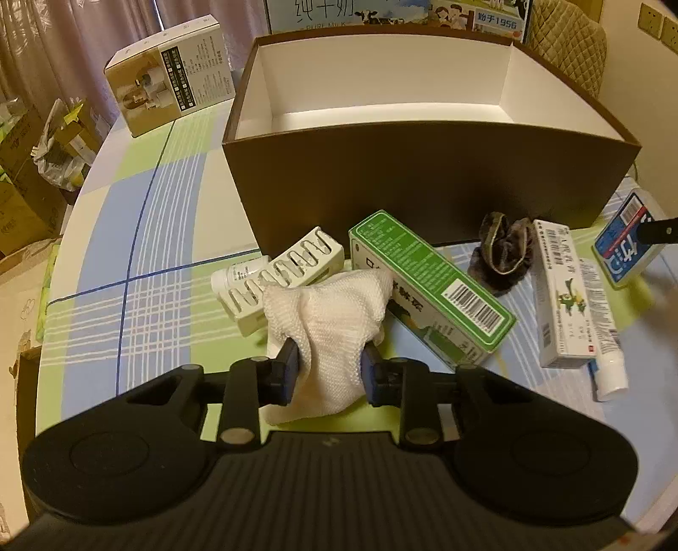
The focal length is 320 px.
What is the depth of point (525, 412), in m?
0.061
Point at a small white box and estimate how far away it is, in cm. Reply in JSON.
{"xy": [563, 316], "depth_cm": 18.3}
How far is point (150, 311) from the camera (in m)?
0.239
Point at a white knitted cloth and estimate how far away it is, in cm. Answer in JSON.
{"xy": [330, 318], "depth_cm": 15.5}
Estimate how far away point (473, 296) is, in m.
0.169
